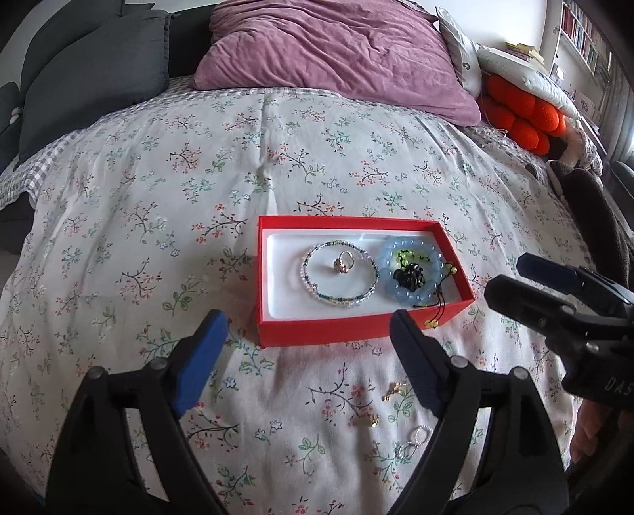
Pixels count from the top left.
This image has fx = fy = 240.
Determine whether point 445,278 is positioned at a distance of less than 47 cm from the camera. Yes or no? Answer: Yes.
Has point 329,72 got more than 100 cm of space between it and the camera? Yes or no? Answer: No.
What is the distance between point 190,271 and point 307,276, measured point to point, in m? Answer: approx 0.114 m
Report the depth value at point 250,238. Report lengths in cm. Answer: Its depth is about 24.5 cm.
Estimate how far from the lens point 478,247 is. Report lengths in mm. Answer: Around 278 mm.
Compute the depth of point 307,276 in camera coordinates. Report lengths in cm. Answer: It's about 18.6 cm away.
